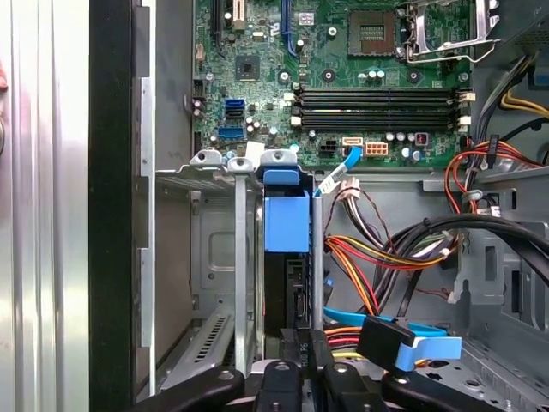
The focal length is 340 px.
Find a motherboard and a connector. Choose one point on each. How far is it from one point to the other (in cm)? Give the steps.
Motherboard: pixel (311, 77), depth ≈ 30.1 cm
Connector: pixel (374, 149), depth ≈ 29.1 cm
Gap across the image ≈ 8.4 cm
Depth gap = 30.1 − 29.1 = 1.0 cm
Total distance = √(gap across the image² + depth gap²) = √(8.4² + 1.0²) = 8.5 cm
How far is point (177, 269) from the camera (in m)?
0.264
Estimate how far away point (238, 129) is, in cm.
29.9
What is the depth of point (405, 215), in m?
0.311
